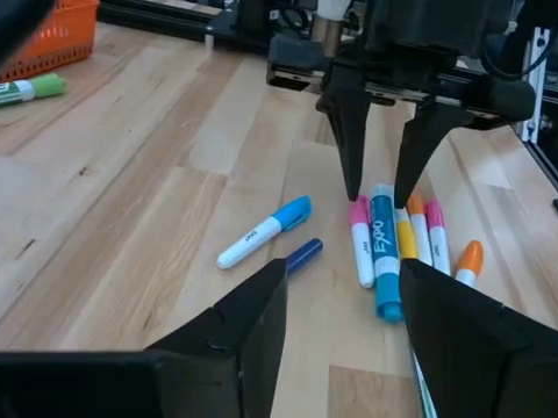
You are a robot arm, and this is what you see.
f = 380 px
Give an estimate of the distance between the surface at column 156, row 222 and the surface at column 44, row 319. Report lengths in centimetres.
roughly 8.5 cm
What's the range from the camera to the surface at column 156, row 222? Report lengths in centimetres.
roughly 25.9 cm
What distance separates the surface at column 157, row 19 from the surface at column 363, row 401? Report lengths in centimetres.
roughly 55.0 cm
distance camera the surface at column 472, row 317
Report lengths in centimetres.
roughly 6.7 cm
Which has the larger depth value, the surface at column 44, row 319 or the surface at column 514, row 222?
the surface at column 514, row 222
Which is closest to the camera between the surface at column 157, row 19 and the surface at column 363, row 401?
the surface at column 363, row 401
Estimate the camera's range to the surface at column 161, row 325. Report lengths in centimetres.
roughly 20.1 cm
